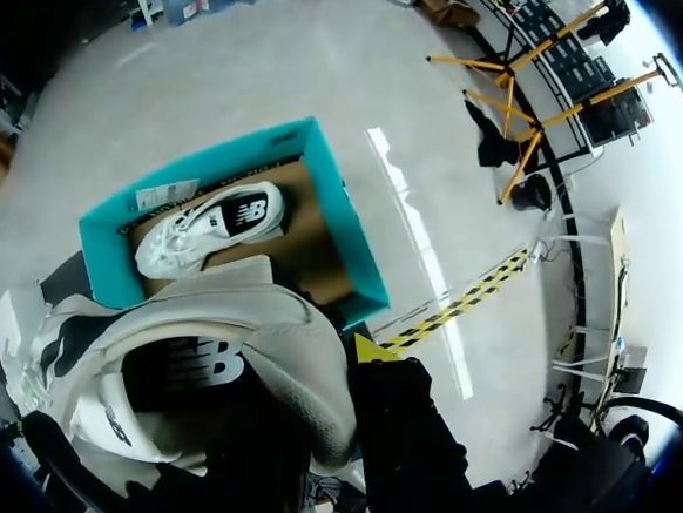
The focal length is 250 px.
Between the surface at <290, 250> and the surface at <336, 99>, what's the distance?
126 centimetres

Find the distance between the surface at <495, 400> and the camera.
151 centimetres

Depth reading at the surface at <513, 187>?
158 centimetres

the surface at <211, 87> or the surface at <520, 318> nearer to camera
The surface at <211, 87>

